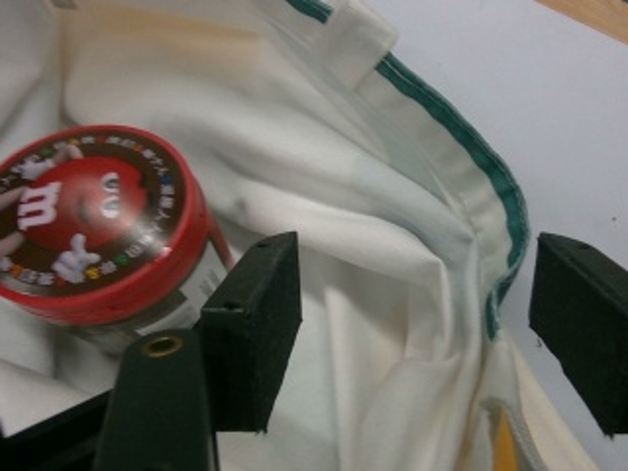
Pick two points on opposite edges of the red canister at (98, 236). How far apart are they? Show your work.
Real span ≈ 6.4 cm
Opposite edges: (56, 322), (149, 134)
Span in the image = √((149 - 56)² + (322 - 134)²) = 210 px
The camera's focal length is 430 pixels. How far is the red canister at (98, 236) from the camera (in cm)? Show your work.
Distance from the camera = focal length · real span / span in the image = 430 · 6.4 / 210 = 13.1 cm
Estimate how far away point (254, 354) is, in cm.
6.9
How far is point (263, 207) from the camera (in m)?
0.181
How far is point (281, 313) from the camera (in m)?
0.085
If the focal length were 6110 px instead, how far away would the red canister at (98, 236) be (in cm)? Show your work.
Distance from the camera = focal length · real span / span in the image = 6110 · 6.4 / 210 = 186.2 cm
